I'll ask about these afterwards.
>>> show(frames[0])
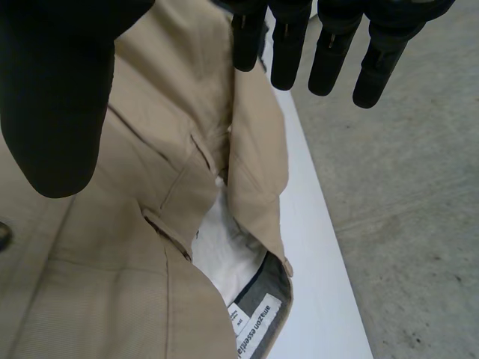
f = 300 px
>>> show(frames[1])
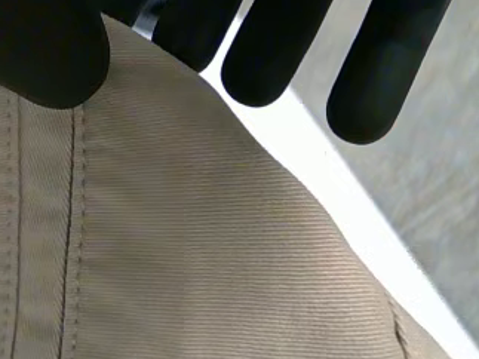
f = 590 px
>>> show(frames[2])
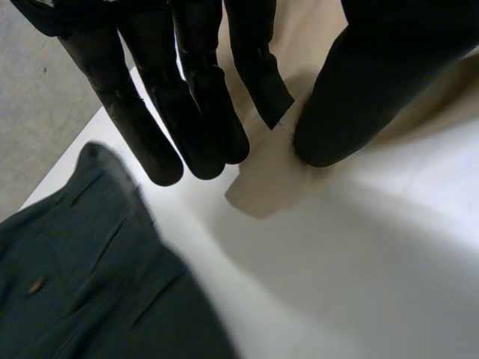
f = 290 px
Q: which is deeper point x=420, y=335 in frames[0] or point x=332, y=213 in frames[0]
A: point x=332, y=213 in frames[0]
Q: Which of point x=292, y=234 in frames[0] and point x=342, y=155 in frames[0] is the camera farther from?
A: point x=342, y=155 in frames[0]
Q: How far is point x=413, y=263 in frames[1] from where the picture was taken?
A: 67.1 centimetres
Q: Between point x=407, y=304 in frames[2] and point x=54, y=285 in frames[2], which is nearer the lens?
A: point x=407, y=304 in frames[2]
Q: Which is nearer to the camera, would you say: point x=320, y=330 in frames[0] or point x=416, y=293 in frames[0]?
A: point x=320, y=330 in frames[0]
